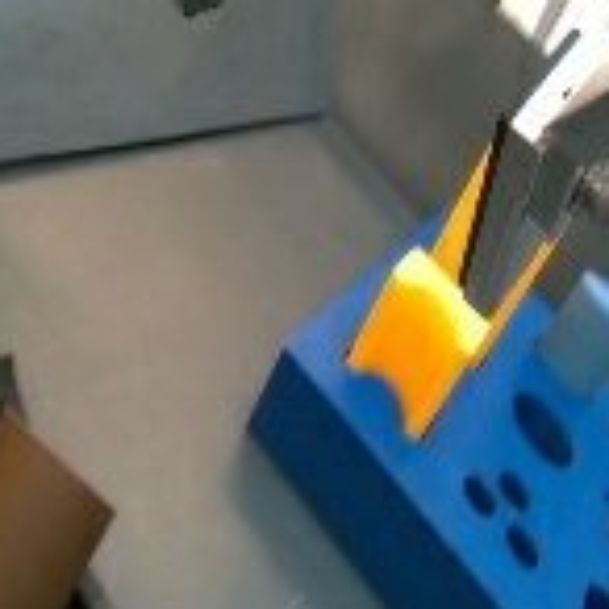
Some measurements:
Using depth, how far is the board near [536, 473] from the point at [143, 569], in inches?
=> 8.3 in.
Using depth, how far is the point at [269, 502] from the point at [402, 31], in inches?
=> 14.6 in.
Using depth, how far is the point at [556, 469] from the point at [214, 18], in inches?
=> 13.6 in.
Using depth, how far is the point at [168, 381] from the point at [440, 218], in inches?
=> 9.3 in.
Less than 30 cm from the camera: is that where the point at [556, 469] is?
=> No.
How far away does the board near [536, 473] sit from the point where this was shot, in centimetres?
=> 36.4 cm.
